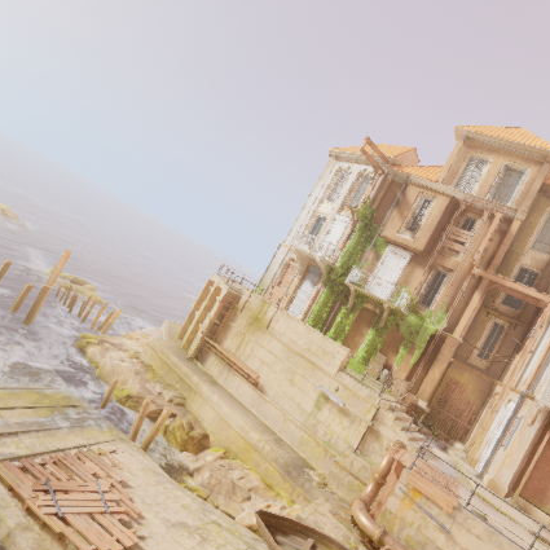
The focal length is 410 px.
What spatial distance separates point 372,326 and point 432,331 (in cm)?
366

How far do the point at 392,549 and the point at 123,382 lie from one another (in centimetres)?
1618

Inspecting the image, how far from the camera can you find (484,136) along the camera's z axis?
26.1 meters

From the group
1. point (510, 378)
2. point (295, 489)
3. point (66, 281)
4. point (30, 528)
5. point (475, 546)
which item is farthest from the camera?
point (66, 281)

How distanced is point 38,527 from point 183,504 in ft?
16.9

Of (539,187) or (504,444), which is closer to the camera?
(504,444)

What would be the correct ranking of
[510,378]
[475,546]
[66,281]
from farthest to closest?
[66,281], [510,378], [475,546]

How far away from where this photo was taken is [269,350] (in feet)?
78.0

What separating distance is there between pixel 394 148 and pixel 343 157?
12.3 feet

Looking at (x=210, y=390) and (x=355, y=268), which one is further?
(x=355, y=268)

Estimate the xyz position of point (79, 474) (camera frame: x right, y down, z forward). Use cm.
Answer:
(-689, 701, 1462)

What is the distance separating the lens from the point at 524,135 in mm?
25855

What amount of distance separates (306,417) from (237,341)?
21.2 ft

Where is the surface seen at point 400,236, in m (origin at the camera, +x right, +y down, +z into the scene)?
(8.08, -2.52, 26.79)

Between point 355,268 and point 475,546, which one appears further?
point 355,268

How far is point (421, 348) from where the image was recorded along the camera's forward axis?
24.6 m

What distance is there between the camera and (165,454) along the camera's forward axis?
68.6 ft

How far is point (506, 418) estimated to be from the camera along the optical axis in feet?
69.6

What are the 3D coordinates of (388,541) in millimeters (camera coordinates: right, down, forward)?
(3860, 9034, 14359)

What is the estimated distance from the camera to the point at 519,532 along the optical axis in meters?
15.3

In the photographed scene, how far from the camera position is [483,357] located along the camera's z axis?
25.5 m

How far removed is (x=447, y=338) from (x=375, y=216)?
30.1ft

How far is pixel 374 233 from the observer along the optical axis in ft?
92.0
